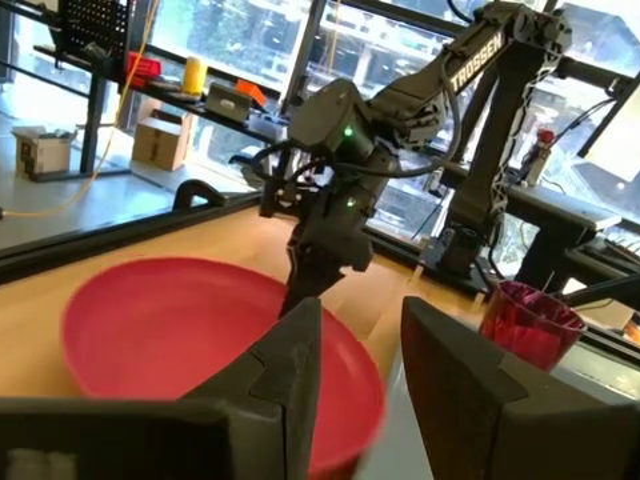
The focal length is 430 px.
camera depth of the point at column 332, row 436 = 0.3 m
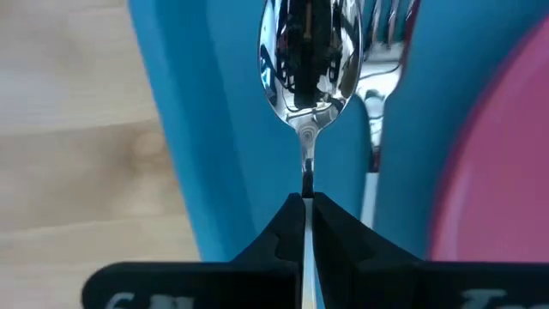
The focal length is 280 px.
camera depth of the point at column 139, row 73 = 0.1 m
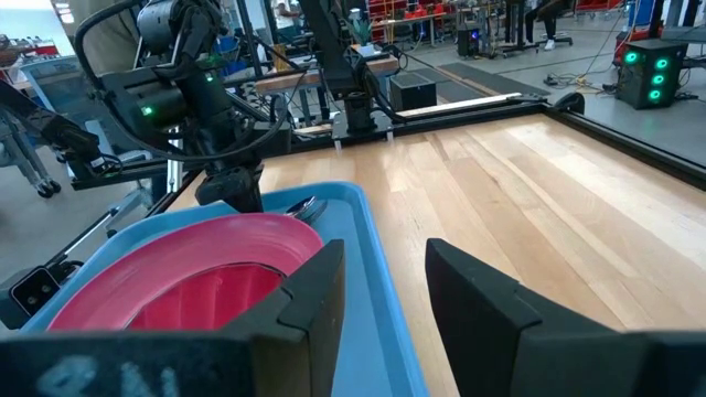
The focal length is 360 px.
camera depth of the point at column 325, row 208 = 0.5 m
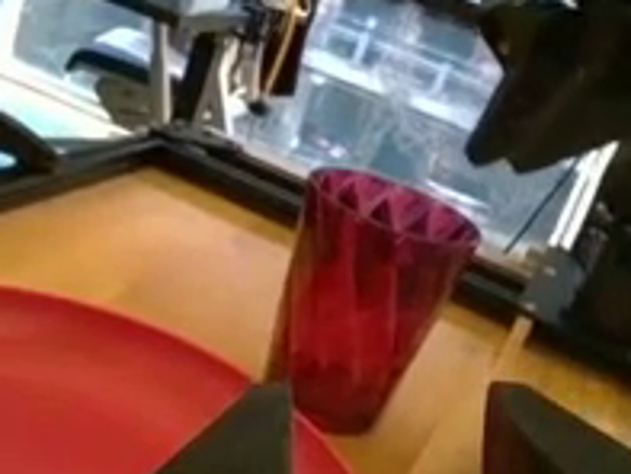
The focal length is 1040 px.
camera depth of the point at column 440, row 232 = 0.5 m
